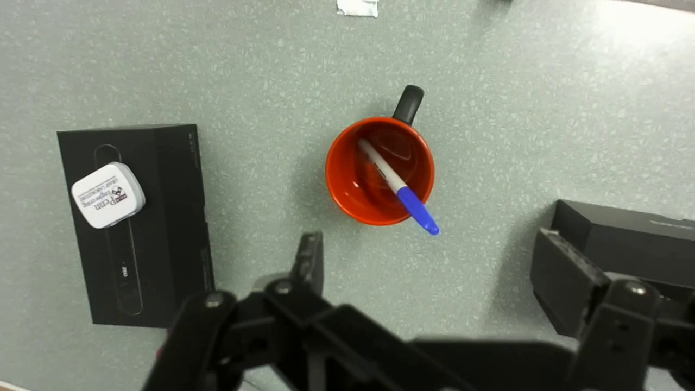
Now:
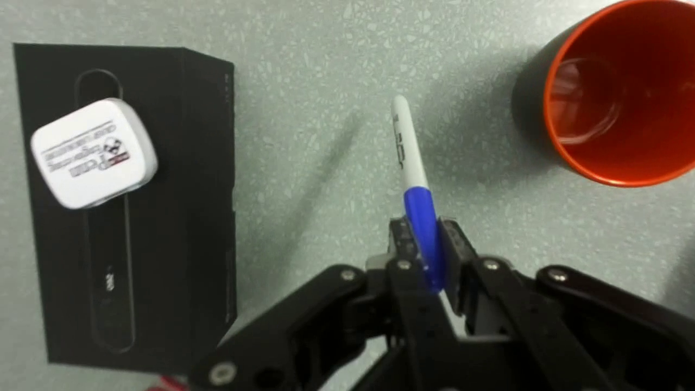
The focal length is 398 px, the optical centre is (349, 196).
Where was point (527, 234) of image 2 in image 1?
[402, 227]
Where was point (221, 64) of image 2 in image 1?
[185, 128]
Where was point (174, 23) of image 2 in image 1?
[156, 100]
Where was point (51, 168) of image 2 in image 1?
[84, 205]
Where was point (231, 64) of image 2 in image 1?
[194, 125]
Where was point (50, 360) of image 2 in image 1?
[93, 323]
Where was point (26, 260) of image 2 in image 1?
[76, 261]
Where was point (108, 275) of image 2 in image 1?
[123, 267]
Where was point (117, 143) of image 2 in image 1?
[119, 189]
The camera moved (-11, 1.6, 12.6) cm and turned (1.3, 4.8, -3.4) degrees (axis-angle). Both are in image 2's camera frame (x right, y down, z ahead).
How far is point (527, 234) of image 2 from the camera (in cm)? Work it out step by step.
In image 1: (402, 227)
Lens distortion: small
Corrected for the turn = (402, 227) rotated by (-1.3, -4.8, 3.4) degrees = (366, 238)
Shift in x = 366 − 527 = -161 px
Pixels from centre = 366 − 349 = 17 px
Depth = (focal length × move right − pixels from centre × move ahead) / shift = (398 × (-11) − 17 × 12.6) / (-161) = (-4378 − 214.2) / (-161) = -4592.2 / (-161) = 28.5 cm
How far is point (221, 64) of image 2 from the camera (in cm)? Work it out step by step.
In image 1: (185, 128)
Lens distortion: small
Corrected for the turn = (185, 128) rotated by (-1.3, -4.8, 3.4) degrees = (150, 124)
Shift in x = 150 − 221 = -71 px
Pixels from centre = 150 − 349 = -199 px
Depth = (focal length × move right − pixels from centre × move ahead) / shift = (398 × (-11) − (-199) × 12.6) / (-71) = (-4378 − (-2507.4)) / (-71) = -1870.6 / (-71) = 26.3 cm
